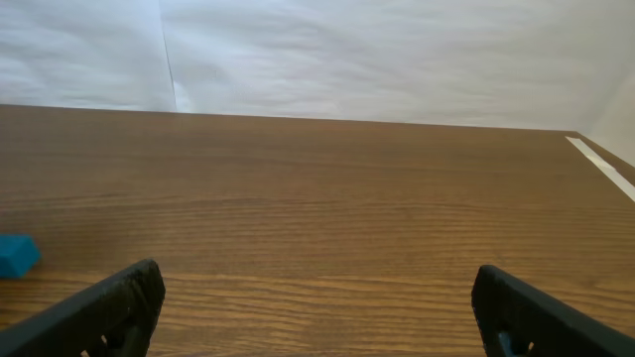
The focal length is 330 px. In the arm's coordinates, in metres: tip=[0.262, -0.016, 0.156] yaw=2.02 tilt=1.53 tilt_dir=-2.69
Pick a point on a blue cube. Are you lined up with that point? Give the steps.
Blue cube: at (18, 249)
Going straight down, the gripper lands: below the image
Offset right in the image ≈ -0.258 m
Offset up in the image ≈ 0.138 m
Image right, in the arm's axes = (cos(yaw), sin(yaw)) = (cos(2.02), sin(2.02)) = (-0.434, 0.901)
Image up, in the arm's axes = (-sin(yaw), cos(yaw)) = (-0.901, -0.434)
Move = offset right × image right + offset up × image up = -0.258 × (-0.434, 0.901) + 0.138 × (-0.901, -0.434) = (-0.012, -0.292) m
Target = tip + move = (0.262, -0.016) + (-0.012, -0.292) = (0.250, -0.308) m
Length of the move = √((-0.012)² + (-0.292)²) = 0.292 m
Lined up (within 0.02 m)? 0.292 ≥ 0.02, so no
